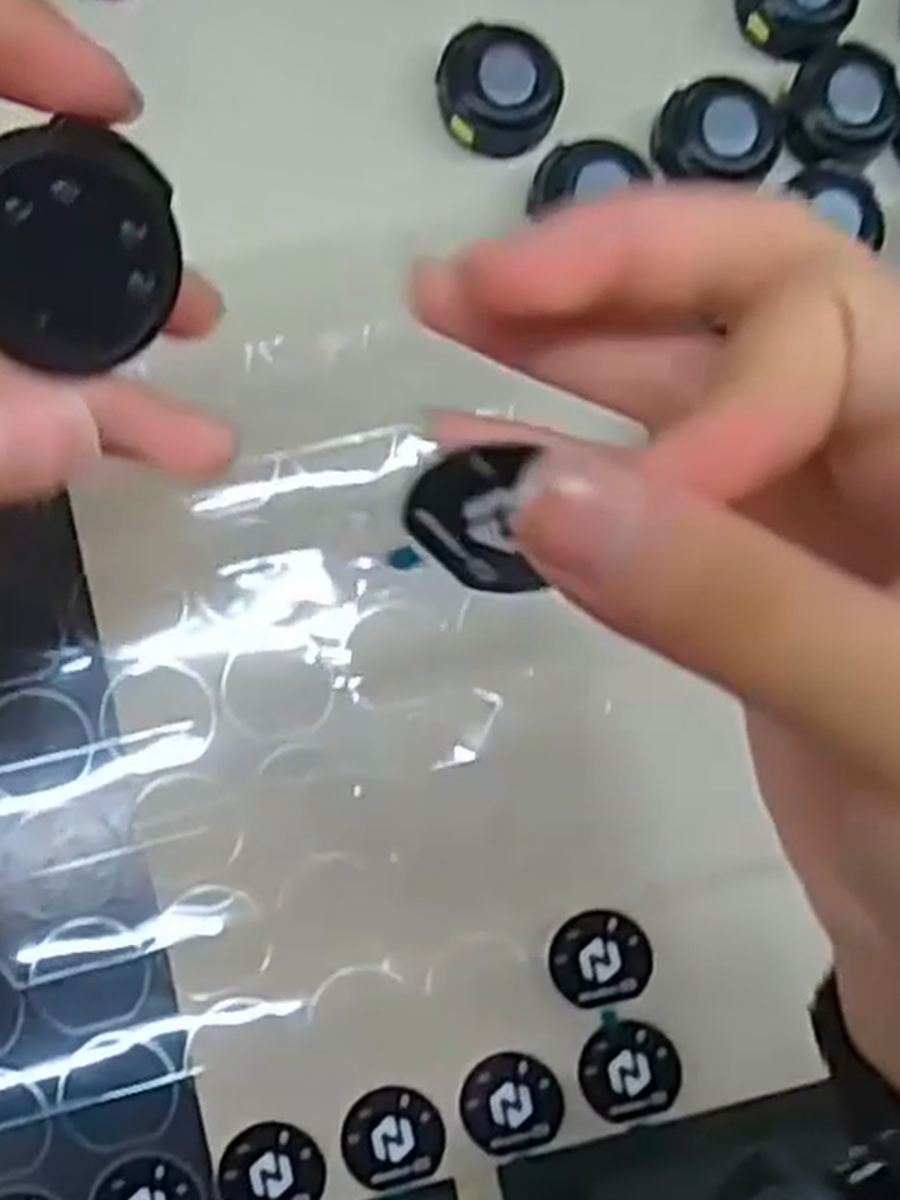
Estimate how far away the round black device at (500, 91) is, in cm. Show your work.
Endpoints: (499, 23), (499, 159)
Actual span ≈ 3.3 cm
Span in the image = 159 - 23 = 136 px
Focal length ≈ 1170 px
Distance = focal length · actual span / span in the image = 1170 · 3.3 / 136 = 28.4 cm
